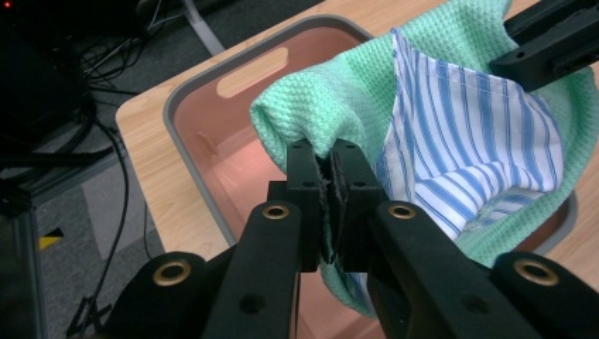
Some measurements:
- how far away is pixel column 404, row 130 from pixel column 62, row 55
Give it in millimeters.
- Somewhere around 1809 mm.
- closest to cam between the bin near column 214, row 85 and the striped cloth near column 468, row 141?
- The striped cloth is the nearer one.
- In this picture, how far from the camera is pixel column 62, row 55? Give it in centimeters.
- I'd estimate 141.8 cm.
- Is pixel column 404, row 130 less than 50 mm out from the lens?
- No.
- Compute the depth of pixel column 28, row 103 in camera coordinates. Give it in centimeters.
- Somewhere near 117.3 cm.
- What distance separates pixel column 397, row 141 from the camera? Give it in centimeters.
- About 11.1 cm.
